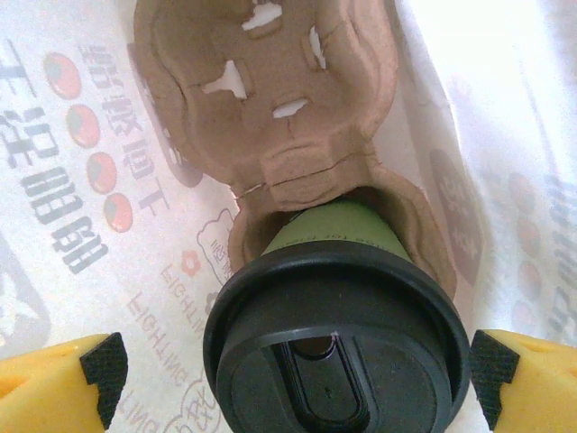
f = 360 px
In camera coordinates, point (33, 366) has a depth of 7.2 cm.
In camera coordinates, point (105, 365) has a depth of 8.6 cm.
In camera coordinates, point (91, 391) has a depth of 8.0 cm.
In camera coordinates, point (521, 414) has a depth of 7.3 cm.
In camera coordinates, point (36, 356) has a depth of 7.7 cm.
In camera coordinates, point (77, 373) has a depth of 7.5 cm.
